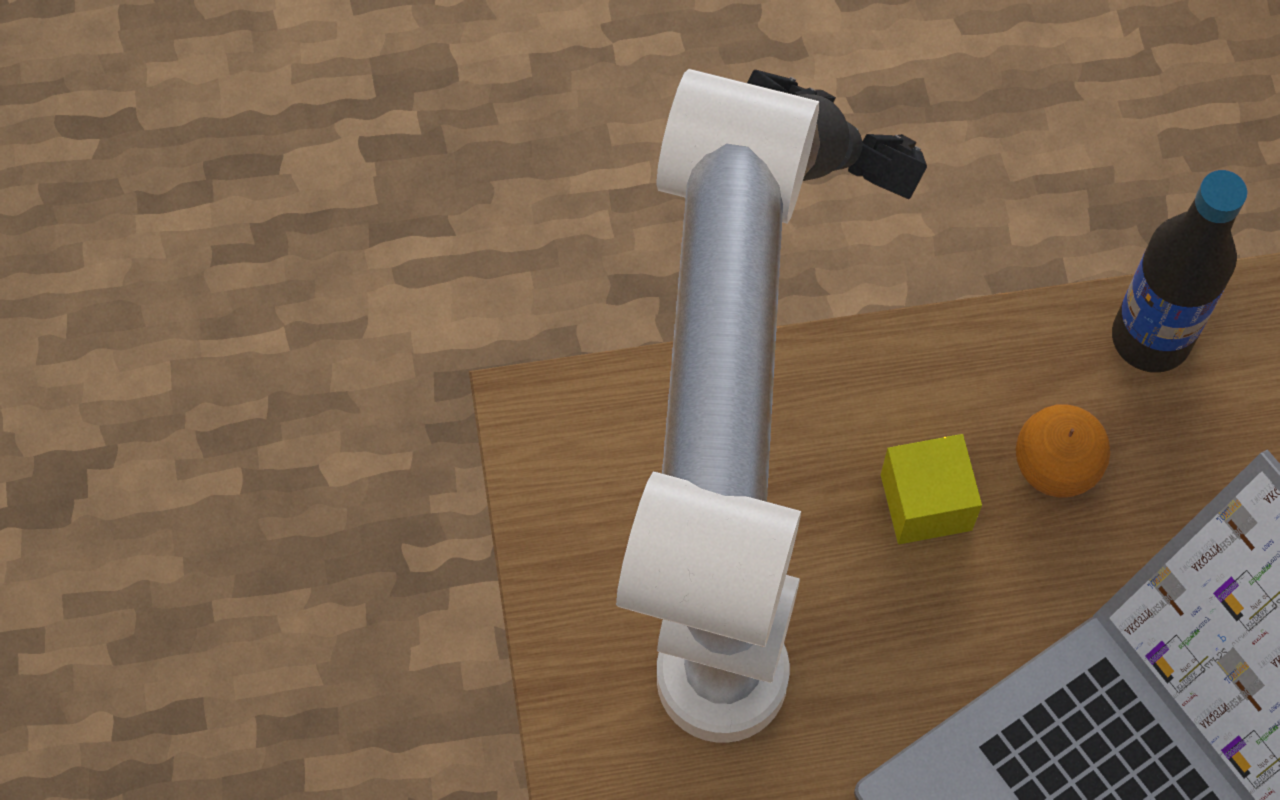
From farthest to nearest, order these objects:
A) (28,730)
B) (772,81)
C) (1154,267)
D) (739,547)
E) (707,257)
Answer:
(28,730) → (1154,267) → (772,81) → (707,257) → (739,547)

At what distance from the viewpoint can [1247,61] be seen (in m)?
2.679

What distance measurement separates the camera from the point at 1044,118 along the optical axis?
8.700 feet

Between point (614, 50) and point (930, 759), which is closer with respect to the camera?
point (930, 759)

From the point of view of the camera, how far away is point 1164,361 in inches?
66.34

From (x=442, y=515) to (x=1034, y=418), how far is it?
3.188ft

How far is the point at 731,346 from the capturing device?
3.875 feet

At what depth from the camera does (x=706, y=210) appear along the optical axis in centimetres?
123.7

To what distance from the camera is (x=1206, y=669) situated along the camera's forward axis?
1564 mm

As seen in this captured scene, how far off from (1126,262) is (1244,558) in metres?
1.105

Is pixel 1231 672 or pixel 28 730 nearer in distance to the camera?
pixel 1231 672

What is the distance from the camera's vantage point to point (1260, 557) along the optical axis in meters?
1.508

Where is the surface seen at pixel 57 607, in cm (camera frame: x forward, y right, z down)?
(243.6, -61.0, 21.7)

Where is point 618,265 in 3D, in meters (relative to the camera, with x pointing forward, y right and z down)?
(2.584, -0.024, -0.149)

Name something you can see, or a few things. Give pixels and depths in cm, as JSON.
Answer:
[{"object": "bottle", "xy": [1180, 278], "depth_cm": 157.0}]

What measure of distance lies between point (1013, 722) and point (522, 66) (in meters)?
1.305

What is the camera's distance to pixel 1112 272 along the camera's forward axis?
101.50 inches

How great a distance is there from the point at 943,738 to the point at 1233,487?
0.262 meters
